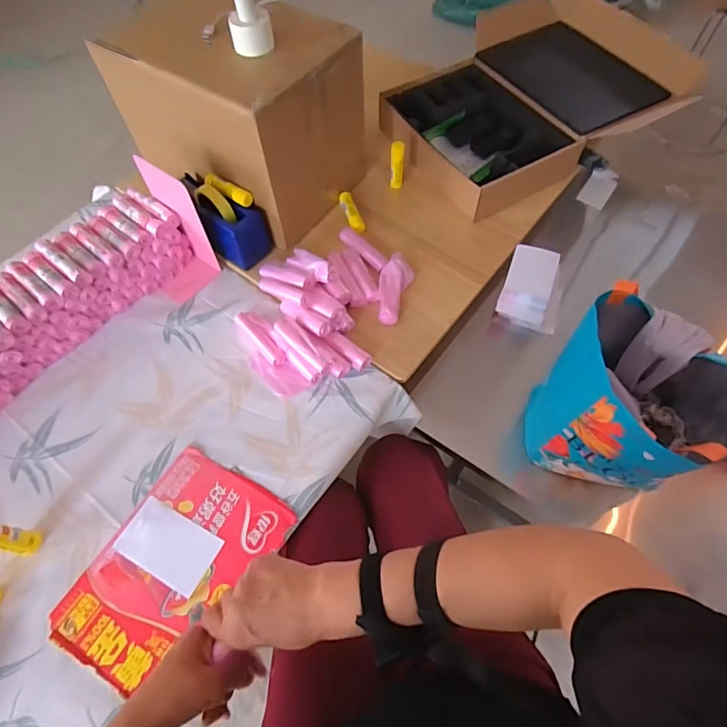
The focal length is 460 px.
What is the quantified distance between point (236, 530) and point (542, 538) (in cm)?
44.3

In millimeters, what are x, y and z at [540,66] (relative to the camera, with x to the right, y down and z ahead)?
(422, -712, 1094)

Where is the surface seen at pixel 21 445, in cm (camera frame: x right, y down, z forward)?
(-54.0, 12.9, 73.2)

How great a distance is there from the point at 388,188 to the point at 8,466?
33.31 inches

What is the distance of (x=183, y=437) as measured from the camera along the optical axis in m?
0.725

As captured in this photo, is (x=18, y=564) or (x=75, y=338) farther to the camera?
(x=75, y=338)

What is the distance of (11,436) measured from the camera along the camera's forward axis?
73.6 centimetres

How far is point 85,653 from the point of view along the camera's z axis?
589 mm

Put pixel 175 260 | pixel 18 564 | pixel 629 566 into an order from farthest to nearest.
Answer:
pixel 175 260 → pixel 18 564 → pixel 629 566

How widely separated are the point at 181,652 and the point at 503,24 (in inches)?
52.82

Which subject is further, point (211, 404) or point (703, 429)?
point (211, 404)

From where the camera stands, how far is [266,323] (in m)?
0.815

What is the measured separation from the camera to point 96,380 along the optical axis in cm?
78.9

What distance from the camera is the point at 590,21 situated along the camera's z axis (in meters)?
1.088

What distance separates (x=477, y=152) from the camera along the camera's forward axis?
100.7 centimetres

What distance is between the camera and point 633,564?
33.1 centimetres

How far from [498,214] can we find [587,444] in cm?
52.1

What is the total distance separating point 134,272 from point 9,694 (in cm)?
61.8

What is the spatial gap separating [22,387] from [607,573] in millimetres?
860

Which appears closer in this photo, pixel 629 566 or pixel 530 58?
pixel 629 566

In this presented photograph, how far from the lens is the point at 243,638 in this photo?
1.425ft

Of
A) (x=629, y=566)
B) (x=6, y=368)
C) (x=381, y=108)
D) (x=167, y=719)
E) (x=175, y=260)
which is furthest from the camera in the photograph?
(x=381, y=108)

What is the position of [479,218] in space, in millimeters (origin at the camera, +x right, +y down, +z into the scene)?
(230, -287, 913)
